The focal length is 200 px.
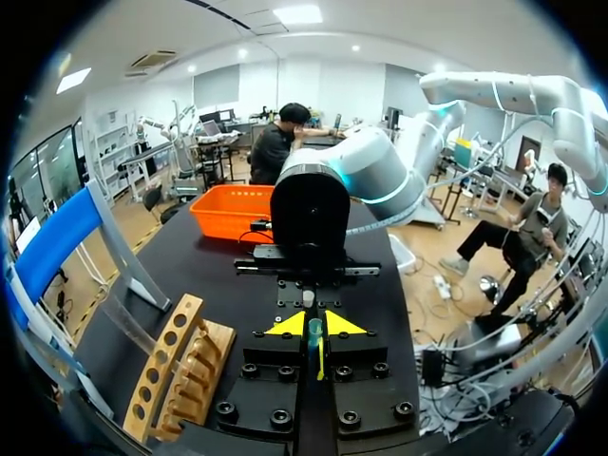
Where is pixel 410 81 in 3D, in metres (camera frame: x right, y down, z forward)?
(2.419, -3.913, 3.451)

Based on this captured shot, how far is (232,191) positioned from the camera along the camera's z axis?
0.54 meters

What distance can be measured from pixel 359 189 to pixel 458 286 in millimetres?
1599

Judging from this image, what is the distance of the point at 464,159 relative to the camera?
1.73 m

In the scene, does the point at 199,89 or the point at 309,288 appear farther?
the point at 199,89

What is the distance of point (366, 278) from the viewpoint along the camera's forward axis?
403 millimetres

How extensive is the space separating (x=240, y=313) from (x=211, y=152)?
315.7 centimetres

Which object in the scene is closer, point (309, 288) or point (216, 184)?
point (309, 288)

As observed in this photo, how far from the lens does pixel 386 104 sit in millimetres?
3983

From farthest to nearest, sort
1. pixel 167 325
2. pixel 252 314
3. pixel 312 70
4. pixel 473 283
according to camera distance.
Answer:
pixel 312 70 → pixel 473 283 → pixel 252 314 → pixel 167 325

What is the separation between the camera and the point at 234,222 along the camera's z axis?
1.440 ft

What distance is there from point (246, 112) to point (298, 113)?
4.16m

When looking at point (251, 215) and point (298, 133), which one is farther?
point (298, 133)

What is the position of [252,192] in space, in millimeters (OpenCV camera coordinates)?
(-174, -129, 542)

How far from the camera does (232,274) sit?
393 millimetres

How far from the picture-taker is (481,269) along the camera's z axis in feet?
4.89

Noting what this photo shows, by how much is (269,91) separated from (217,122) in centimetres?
163.8

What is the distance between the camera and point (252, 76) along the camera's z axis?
375.8 cm

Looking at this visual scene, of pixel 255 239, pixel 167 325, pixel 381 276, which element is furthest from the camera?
pixel 255 239

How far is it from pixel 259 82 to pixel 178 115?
2.93 metres

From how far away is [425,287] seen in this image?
1331mm

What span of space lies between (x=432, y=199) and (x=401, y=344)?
2.91m

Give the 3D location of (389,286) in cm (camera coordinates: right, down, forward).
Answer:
(15.4, 10.0, 38.7)
